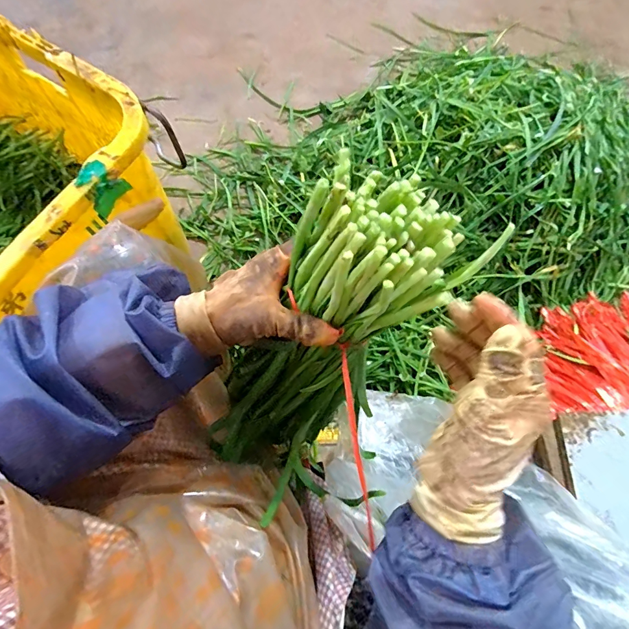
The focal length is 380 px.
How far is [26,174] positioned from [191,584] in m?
0.741

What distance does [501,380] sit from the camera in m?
0.226

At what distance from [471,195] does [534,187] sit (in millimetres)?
100

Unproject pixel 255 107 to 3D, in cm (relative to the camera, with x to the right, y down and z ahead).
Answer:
(-13.9, -49.2, 91.0)

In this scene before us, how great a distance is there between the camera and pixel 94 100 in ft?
1.679

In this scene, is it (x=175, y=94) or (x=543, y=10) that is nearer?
(x=175, y=94)

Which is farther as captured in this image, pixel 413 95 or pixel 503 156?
pixel 413 95

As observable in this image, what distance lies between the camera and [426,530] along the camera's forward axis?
9.51 inches

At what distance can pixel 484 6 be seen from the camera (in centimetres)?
117.7

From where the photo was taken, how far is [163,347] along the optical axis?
0.281 metres

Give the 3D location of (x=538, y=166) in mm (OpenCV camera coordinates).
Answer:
(388, -256, 664)

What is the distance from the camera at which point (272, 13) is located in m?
1.007

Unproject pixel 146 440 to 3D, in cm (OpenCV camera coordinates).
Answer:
(-16.3, 12.2, 37.1)

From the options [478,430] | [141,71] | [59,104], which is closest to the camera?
[478,430]

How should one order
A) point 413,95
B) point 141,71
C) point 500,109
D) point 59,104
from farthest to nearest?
point 141,71, point 413,95, point 500,109, point 59,104

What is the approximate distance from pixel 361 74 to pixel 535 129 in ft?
1.748

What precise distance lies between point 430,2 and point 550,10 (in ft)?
1.134

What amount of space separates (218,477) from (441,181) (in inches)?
24.67

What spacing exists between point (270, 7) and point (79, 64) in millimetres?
759

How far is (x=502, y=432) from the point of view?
0.224 metres

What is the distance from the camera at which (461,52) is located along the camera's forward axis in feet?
3.195

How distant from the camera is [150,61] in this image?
3.078 feet

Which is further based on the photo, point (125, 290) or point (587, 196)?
point (587, 196)
